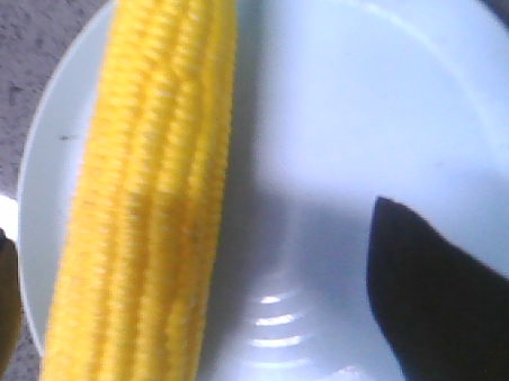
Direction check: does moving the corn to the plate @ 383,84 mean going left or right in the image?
Right
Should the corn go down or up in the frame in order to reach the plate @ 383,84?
Up
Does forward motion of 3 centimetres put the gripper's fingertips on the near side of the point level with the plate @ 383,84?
Yes
